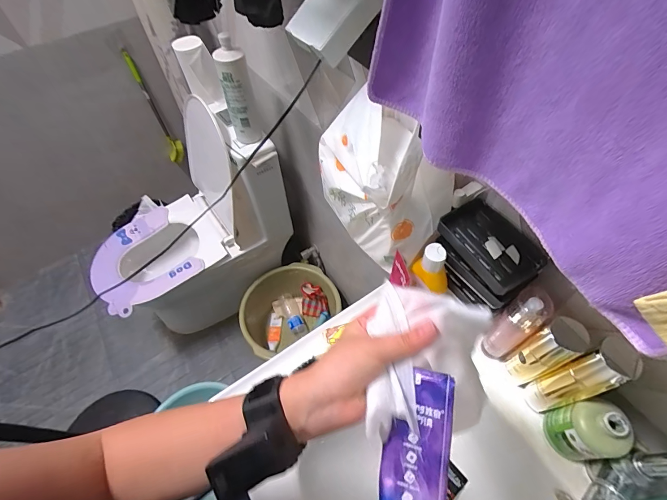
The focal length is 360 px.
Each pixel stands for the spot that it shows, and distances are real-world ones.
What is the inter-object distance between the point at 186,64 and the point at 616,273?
3.826ft

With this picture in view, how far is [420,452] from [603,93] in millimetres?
268

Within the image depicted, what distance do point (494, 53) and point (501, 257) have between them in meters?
0.299

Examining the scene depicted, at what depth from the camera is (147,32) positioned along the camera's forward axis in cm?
125.2

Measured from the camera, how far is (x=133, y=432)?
0.311 metres

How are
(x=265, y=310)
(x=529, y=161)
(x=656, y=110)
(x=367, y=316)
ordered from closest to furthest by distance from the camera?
1. (x=656, y=110)
2. (x=529, y=161)
3. (x=367, y=316)
4. (x=265, y=310)

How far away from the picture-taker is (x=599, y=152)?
0.728 feet

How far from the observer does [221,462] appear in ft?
0.818

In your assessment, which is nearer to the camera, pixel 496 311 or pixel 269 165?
pixel 496 311

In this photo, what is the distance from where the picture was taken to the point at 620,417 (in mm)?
422

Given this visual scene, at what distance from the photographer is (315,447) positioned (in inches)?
22.81

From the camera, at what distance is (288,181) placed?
116.0cm

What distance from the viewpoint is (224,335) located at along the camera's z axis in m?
1.443

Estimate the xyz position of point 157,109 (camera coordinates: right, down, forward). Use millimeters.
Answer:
(-770, -616, 1551)

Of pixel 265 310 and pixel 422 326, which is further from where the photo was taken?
pixel 265 310

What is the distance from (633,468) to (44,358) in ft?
6.280

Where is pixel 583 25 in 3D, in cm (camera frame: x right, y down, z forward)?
(14.2, -12.8, 20.2)

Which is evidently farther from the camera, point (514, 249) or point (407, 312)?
point (514, 249)

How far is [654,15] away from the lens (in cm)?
17.2

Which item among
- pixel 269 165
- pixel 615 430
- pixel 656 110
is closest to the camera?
pixel 656 110

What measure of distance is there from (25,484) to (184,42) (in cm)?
106.8

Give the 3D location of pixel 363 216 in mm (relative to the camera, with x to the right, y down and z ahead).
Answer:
(46, -52, 552)

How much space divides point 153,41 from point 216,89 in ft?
1.457
